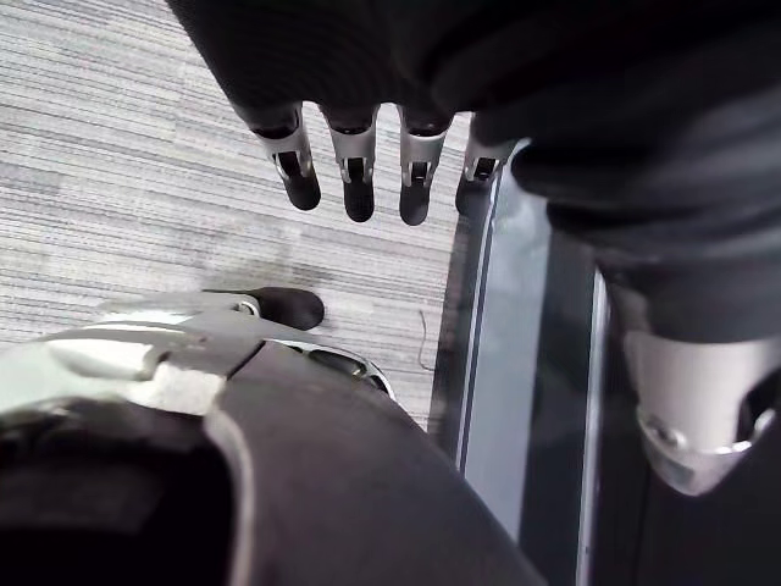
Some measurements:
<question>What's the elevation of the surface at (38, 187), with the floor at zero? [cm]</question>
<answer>It's 0 cm up.</answer>
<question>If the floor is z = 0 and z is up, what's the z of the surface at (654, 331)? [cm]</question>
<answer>Its height is 53 cm.</answer>
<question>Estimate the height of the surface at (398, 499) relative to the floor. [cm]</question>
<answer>It's 51 cm up.</answer>
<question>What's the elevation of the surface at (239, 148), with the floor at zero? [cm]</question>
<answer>It's 0 cm up.</answer>
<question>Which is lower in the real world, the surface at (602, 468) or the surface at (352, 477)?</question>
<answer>The surface at (602, 468) is lower.</answer>
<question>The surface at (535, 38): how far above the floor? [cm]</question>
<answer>It's 55 cm up.</answer>
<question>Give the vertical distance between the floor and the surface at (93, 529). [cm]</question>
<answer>Its height is 50 cm.</answer>
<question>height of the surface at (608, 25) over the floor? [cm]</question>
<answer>It's 55 cm up.</answer>
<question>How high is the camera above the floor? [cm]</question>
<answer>The camera is at 59 cm.</answer>
